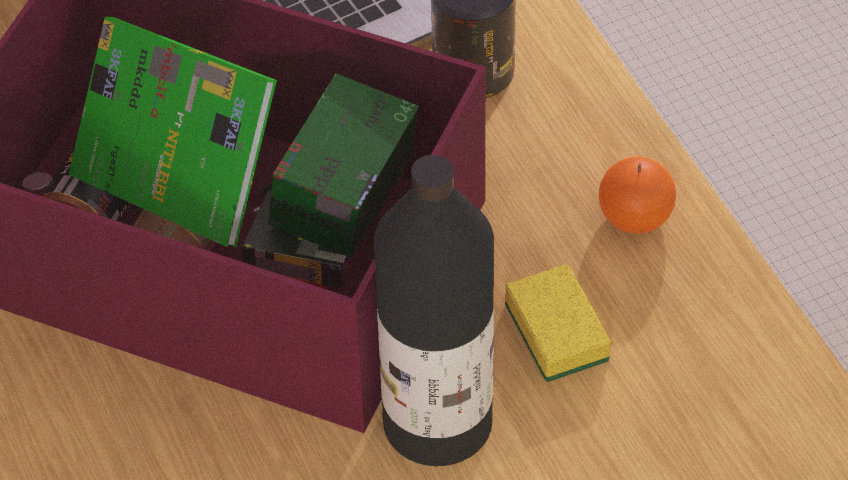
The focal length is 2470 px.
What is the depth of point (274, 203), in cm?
196.9
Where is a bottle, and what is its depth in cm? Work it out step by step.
Pixel: (435, 319)
Opposite edges: (377, 310), (493, 310)
Apparent size = 493 - 377 = 116 px
Actual size ≈ 8.6 cm
Depth = focal length * actual size / apparent size = 2470 * 8.6 / 116 = 183.1 cm
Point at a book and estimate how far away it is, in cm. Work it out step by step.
Pixel: (172, 130)
Opposite edges: (141, 207), (201, 51)
Apparent size = sqrt((201 - 141)^2 + (207 - 51)^2) = 167 px
Actual size ≈ 13.9 cm
Depth = focal length * actual size / apparent size = 2470 * 13.9 / 167 = 205.6 cm
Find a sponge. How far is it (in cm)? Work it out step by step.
Pixel: (557, 322)
Opposite edges: (532, 275), (582, 369)
Apparent size = sqrt((582 - 532)^2 + (369 - 275)^2) = 106 px
Actual size ≈ 9.1 cm
Depth = focal length * actual size / apparent size = 2470 * 9.1 / 106 = 212.0 cm
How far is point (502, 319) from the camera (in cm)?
204.7
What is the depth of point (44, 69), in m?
2.106
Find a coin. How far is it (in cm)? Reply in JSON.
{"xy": [36, 181], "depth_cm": 207.5}
